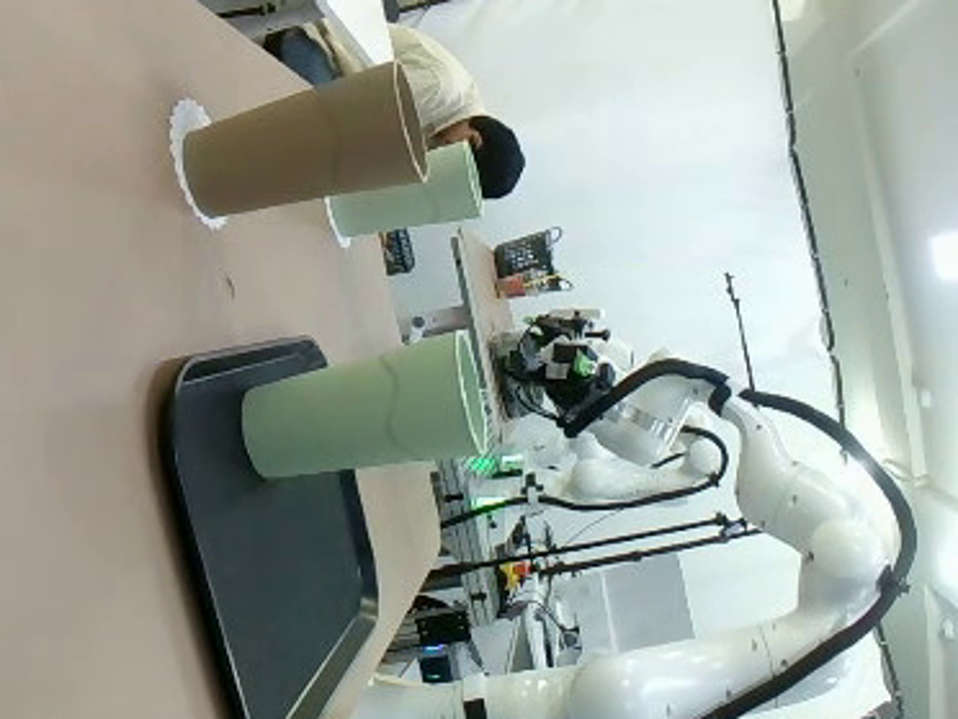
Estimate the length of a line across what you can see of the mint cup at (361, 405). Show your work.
Actual size ≈ 7.0 cm
Endpoints: (355, 360), (370, 465)
Size in the image = sqrt((370 - 355)^2 + (465 - 360)^2) = 106 px
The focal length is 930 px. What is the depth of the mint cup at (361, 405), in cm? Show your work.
Depth = focal length * actual size / size in the image = 930 * 7.0 / 106 = 61.4 cm
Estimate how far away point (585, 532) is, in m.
3.064
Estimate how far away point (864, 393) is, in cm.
432.6
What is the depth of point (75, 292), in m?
0.443
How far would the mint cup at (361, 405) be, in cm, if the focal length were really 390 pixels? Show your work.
Depth = focal length * actual size / size in the image = 390 * 7.0 / 106 = 25.8 cm
